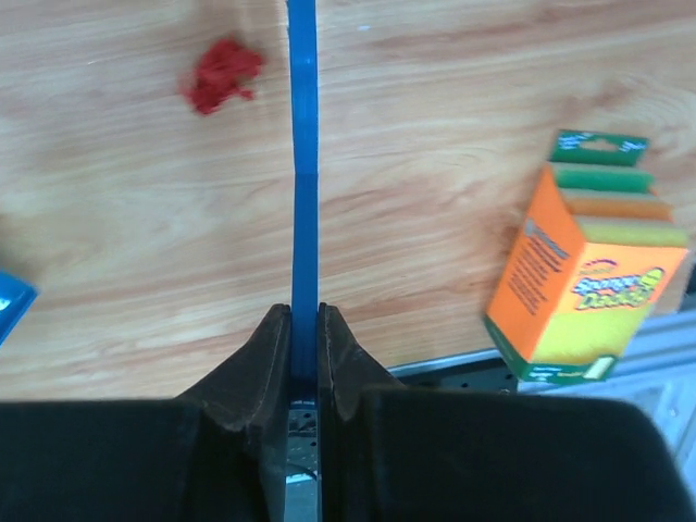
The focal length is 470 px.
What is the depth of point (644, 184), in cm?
30.8
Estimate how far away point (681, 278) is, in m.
0.377
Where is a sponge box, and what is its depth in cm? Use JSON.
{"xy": [598, 250], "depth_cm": 27.5}
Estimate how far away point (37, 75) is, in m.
0.258
